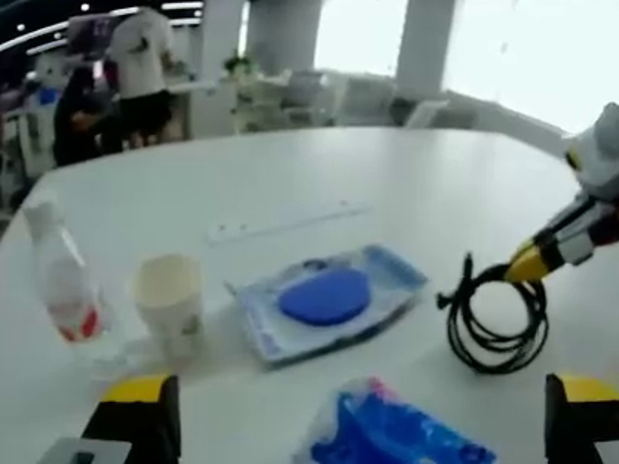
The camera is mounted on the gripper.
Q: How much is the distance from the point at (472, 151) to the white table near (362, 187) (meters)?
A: around 0.73 m
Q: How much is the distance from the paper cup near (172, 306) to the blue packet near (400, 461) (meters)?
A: around 0.20 m
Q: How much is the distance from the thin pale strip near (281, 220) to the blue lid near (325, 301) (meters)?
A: around 0.21 m
